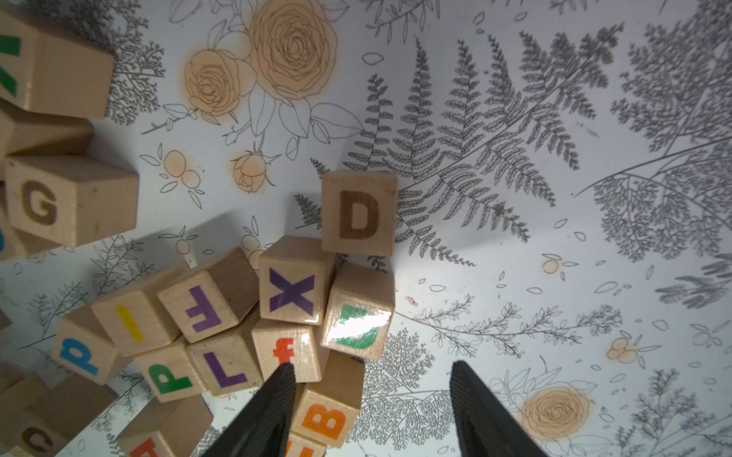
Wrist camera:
7 cm forward along the gripper axis — would that still leave it short of the pale block located at (296, 265)? Yes or no?
No
10 cm forward along the gripper axis — would that still leave it short of the white flower-print table cover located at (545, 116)? Yes or no?
No
Tell me how to nudge the arm so it's aiming right at the white flower-print table cover. No need to be exact.
8 cm to the right / 8 cm up
need to line up on the pale block located at (296, 265), how much each way
No need to be exact.
3 cm to the left / 3 cm up
